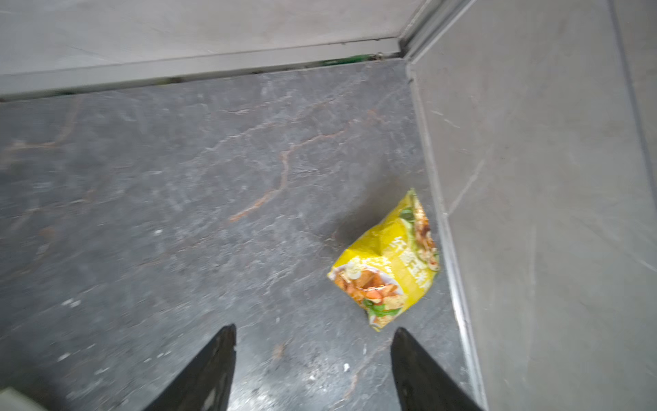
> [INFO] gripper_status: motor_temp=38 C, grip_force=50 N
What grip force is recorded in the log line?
The recorded grip force is 50 N.
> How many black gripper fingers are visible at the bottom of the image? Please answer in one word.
Two
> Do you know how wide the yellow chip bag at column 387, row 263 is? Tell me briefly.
About 5.0 in across.
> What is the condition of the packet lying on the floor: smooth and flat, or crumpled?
Crumpled
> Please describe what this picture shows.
A yellow packet with printed graphics lies on a dark grey, marble-patterned floor near the corner of two light-coloured walls, with two black gripper fingers visible at the bottom edge.
